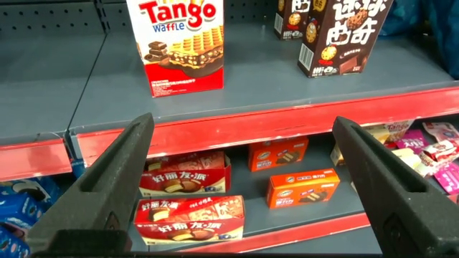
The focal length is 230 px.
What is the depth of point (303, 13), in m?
0.414
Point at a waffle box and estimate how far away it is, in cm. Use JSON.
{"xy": [183, 43], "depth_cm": 28.4}
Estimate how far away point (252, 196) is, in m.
0.636
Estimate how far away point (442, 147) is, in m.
0.583
